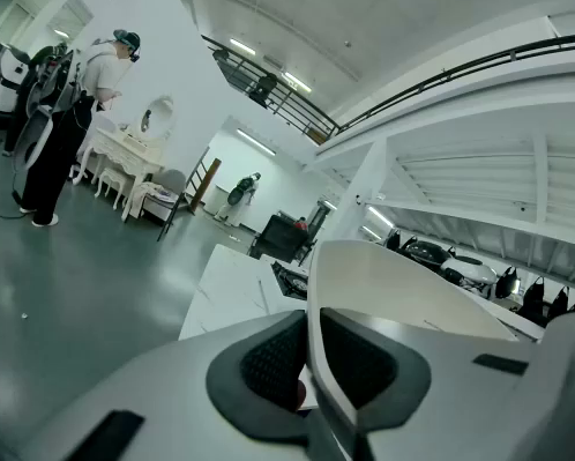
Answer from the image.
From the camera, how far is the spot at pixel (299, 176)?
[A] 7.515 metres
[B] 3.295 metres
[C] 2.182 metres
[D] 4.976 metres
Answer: [D]
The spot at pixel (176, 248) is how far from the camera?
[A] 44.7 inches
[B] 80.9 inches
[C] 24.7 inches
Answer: [B]
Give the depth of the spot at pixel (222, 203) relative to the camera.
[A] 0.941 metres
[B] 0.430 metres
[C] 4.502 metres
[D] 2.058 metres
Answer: [C]
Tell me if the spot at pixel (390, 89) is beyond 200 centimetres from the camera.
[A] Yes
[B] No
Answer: [A]
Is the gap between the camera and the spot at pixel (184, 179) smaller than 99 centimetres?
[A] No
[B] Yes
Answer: [A]
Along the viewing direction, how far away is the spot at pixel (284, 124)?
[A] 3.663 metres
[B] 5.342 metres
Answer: [A]
